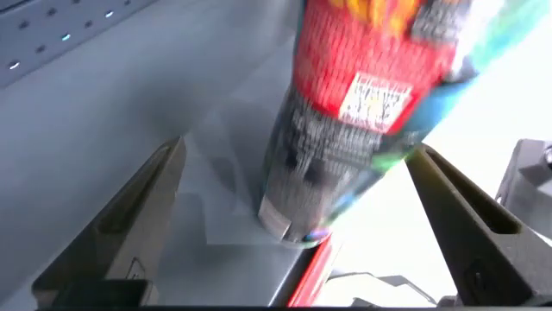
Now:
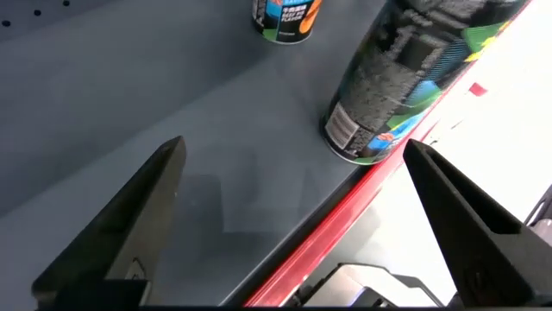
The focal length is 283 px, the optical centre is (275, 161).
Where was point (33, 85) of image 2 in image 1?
out of view
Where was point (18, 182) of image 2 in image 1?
out of view
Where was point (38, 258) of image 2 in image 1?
out of view
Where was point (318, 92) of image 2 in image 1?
[251, 165]
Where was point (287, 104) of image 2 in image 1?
[217, 189]
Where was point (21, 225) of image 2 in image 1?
out of view
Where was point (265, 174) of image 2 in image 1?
[200, 287]
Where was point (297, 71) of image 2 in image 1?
[224, 143]
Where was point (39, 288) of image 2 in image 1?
on the gripper
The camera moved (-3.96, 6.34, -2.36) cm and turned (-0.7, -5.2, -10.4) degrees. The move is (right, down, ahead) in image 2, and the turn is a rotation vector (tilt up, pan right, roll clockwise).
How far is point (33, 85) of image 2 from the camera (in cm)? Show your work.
Match in image 1: out of view, so can't triangulate
Depth by eye ≈ 22.9 cm
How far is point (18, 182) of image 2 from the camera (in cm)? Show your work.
Match in image 1: out of view, so can't triangulate
Depth by eye ≈ 19.3 cm
